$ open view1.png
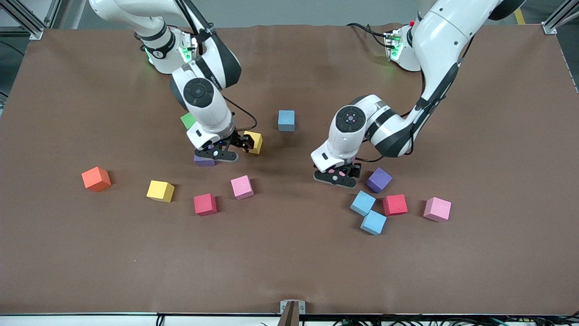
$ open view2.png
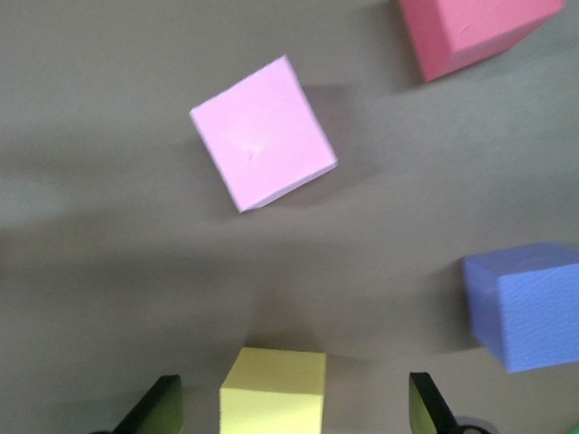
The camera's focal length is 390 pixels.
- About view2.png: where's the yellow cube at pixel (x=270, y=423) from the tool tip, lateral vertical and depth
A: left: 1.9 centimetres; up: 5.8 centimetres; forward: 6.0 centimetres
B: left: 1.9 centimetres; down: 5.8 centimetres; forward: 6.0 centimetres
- B
